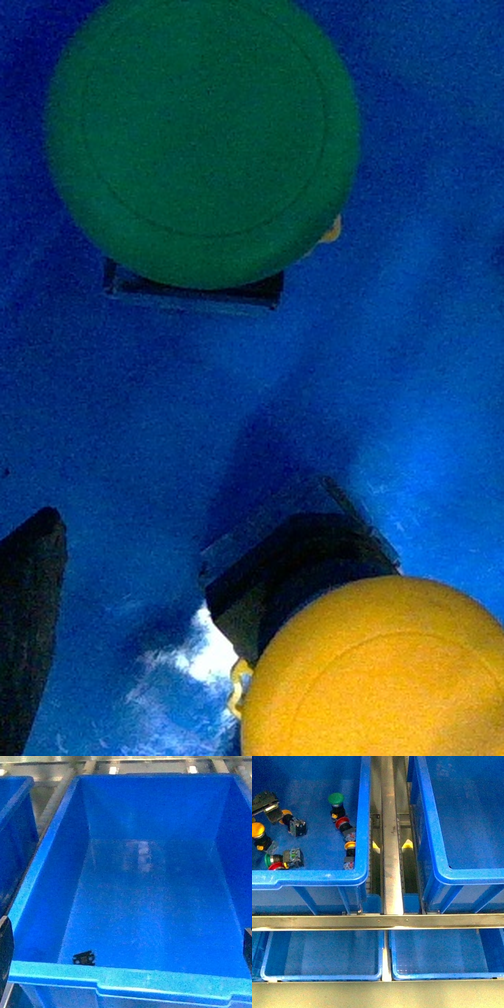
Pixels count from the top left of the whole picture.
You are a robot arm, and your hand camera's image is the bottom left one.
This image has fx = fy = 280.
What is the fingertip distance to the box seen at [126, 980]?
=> 183mm.
